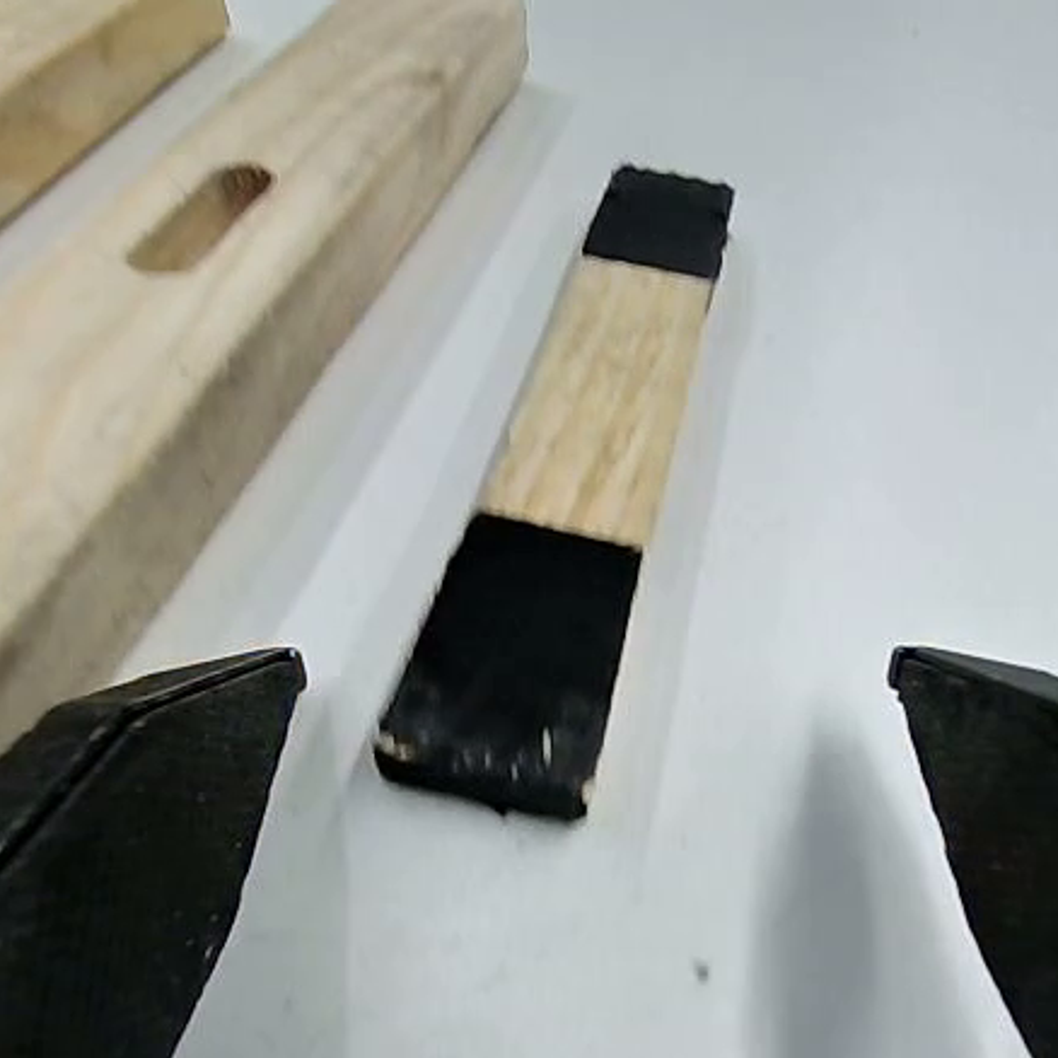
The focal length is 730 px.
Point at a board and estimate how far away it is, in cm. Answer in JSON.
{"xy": [35, 484], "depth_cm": 9.4}
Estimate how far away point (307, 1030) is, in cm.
8.8
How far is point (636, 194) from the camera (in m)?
0.159
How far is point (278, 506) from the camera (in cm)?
12.0
